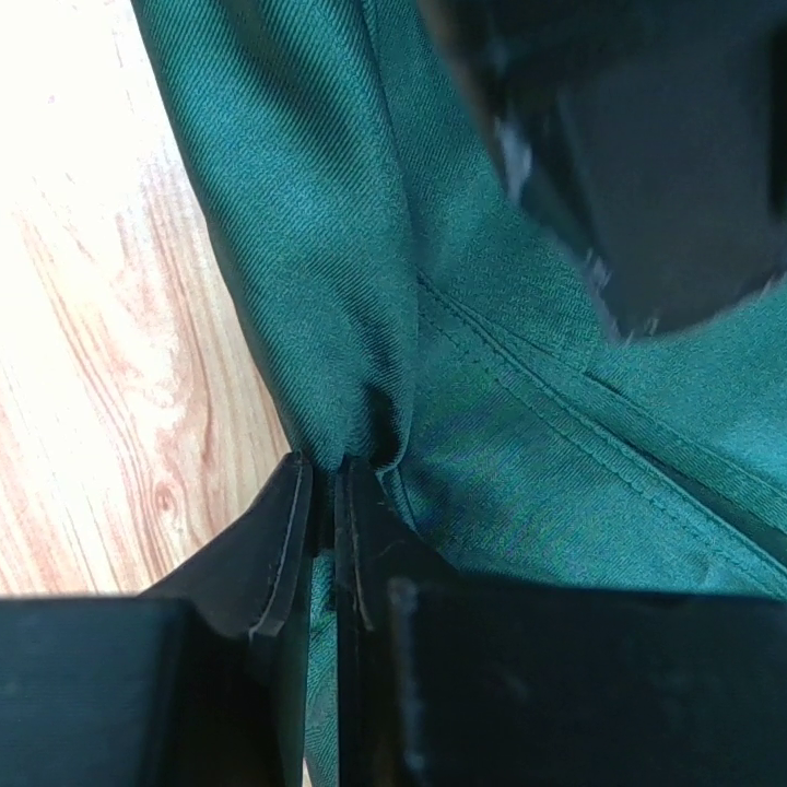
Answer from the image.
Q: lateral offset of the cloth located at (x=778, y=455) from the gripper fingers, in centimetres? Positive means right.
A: 11.4
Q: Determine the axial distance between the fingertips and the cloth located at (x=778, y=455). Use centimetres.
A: 1.6
